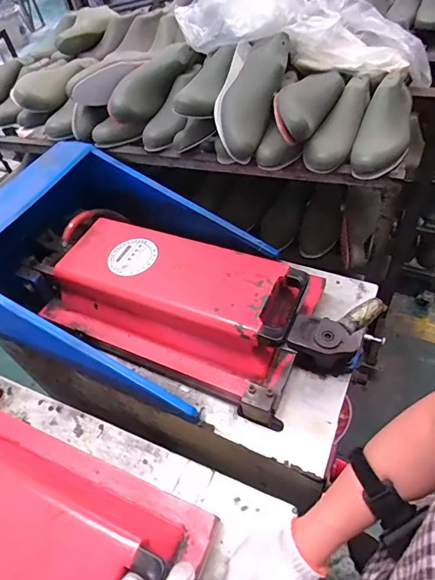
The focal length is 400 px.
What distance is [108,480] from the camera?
593 millimetres

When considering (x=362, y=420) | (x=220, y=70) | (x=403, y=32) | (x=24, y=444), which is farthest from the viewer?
(x=362, y=420)

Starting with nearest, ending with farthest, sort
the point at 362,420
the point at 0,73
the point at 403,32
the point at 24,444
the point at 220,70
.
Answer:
the point at 24,444, the point at 220,70, the point at 403,32, the point at 0,73, the point at 362,420

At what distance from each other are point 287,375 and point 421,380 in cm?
114.2

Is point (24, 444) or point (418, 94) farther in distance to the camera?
point (418, 94)

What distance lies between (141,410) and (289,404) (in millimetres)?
285

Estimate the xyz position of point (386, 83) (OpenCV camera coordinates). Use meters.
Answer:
(0.333, -0.406, 0.772)

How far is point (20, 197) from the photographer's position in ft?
2.626

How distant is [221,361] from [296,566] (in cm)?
30.2

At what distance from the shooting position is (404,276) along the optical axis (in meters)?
1.731

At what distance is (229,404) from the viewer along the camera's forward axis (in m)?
0.695

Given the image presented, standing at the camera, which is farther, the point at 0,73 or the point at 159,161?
the point at 0,73

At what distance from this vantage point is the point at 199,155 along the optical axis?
0.830m

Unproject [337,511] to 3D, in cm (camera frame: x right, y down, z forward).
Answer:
(13.6, 25.0, 46.3)

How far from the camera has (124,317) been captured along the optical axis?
750 mm

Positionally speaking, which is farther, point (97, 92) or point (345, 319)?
point (97, 92)

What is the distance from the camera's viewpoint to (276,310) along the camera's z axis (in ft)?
2.337

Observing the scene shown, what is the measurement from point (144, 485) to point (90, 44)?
113.8cm

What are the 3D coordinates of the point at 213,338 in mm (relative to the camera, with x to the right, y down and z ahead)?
(-7, 81, 672)

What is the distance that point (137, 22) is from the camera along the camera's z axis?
3.825 ft

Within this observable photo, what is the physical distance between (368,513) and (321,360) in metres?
0.266

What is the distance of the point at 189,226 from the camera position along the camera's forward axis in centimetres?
91.7

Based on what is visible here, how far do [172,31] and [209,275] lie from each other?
751 mm
